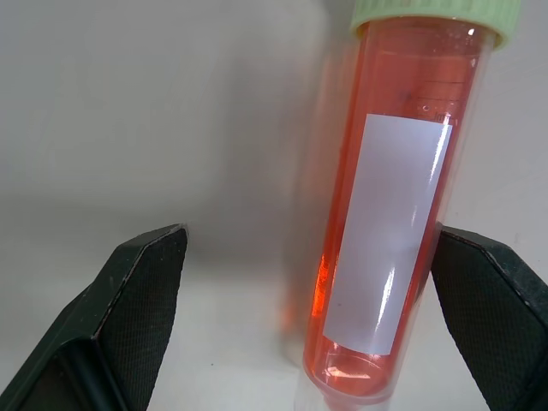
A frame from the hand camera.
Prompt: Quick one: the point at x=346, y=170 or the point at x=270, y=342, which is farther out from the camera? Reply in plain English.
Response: The point at x=270, y=342 is more distant.

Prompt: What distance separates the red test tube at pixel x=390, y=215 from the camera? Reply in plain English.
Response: Its depth is about 3.1 in.

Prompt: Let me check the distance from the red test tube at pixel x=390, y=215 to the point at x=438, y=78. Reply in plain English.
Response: They're about 1.2 in apart.

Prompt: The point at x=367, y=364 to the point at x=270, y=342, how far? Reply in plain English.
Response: They're about 1.5 in apart.

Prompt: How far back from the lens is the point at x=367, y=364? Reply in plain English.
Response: 3.5 in.

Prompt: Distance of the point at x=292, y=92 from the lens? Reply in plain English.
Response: Looks like 3.7 in.

